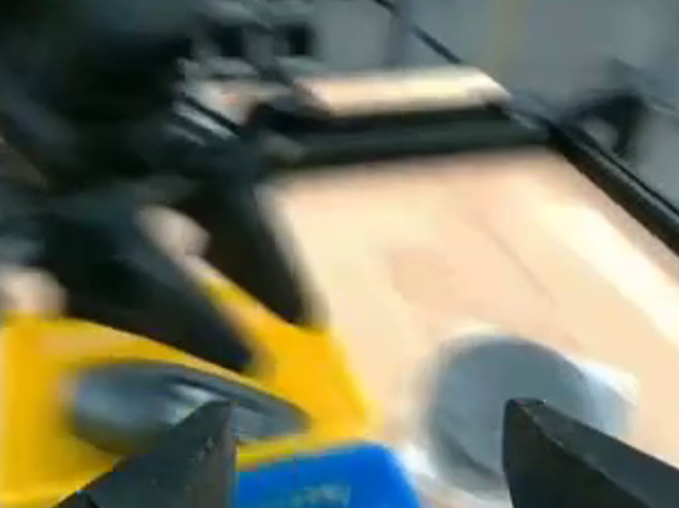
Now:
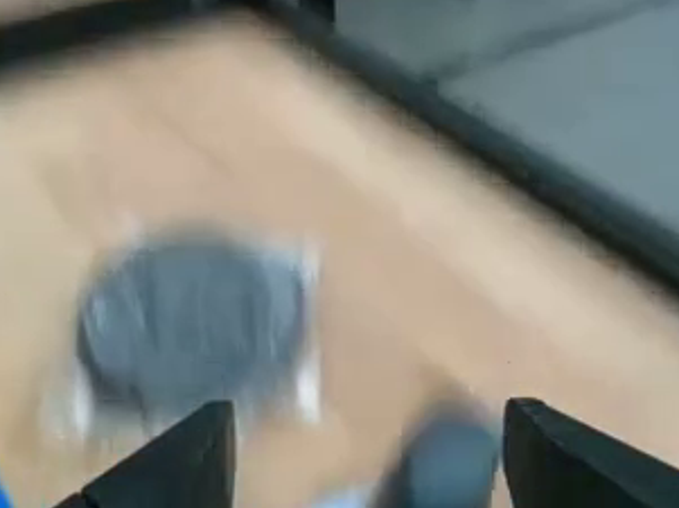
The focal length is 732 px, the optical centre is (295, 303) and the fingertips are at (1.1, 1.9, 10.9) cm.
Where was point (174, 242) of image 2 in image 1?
[510, 348]
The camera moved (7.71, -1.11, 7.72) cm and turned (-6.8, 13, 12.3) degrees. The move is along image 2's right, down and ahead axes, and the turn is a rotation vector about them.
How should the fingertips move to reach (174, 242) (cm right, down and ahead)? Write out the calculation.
Same point in image 1: (510, 348)
Lens distortion: small
With the camera's turn undone = (510, 348) rotated by (6.8, -13, -12.3) degrees = (335, 234)
Shift in x = 335 - 174 = 161 px
Pixels from centre = 335 - 295 = 40 px
Depth = (focal length * move right - pixels from centre * move ahead) / shift = (732 * 7.71 - 40 * 7.72) / 161 = (5643.72 - 308.8) / 161 = 5334.92 / 161 = 33.1 cm
Right of the camera = (x - centre x) * depth / focal length = (174 - 295) * 33.1 / 732 = -5.5 cm
Down from the camera = (y - centre y) * depth / focal length = (242 - 303) * 33.1 / 732 = -2.8 cm
From the fingertips = (right, down, depth) - fingertips = (-5.5, -2.8, 33.1) - (1.1, 1.9, 10.9) = (-6.6, -4.7, 22.2) cm
Would closing now pinch that exact spot? no
